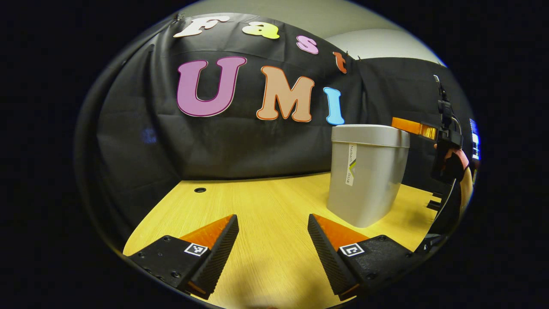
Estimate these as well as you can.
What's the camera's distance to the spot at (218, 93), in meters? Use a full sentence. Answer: Along the camera's viewing axis, the spot at (218, 93) is 0.447 metres out.
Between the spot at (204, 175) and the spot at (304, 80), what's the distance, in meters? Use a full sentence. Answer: The 3D distance between the spot at (204, 175) and the spot at (304, 80) comes to 0.715 metres.
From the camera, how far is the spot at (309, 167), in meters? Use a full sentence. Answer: The estimated depth of the spot at (309, 167) from the camera is 0.717 metres.
